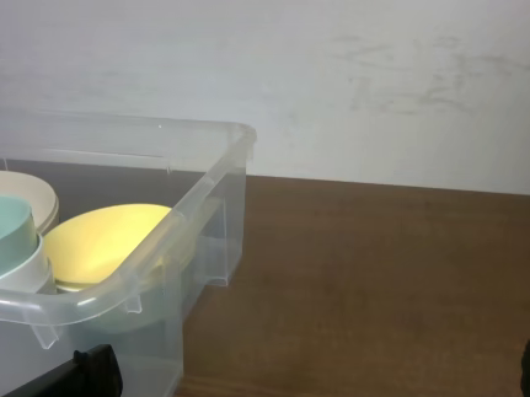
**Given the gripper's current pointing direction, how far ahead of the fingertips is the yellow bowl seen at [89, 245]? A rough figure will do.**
24 cm

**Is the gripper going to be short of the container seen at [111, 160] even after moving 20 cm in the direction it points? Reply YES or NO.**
YES

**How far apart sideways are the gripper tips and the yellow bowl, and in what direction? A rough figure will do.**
left: 20 cm

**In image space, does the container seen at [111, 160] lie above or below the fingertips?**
above

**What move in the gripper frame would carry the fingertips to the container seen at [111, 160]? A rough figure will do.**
left: 22 cm, down: 5 cm, forward: 34 cm

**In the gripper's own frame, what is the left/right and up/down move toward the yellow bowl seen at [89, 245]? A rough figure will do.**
left: 20 cm, down: 10 cm

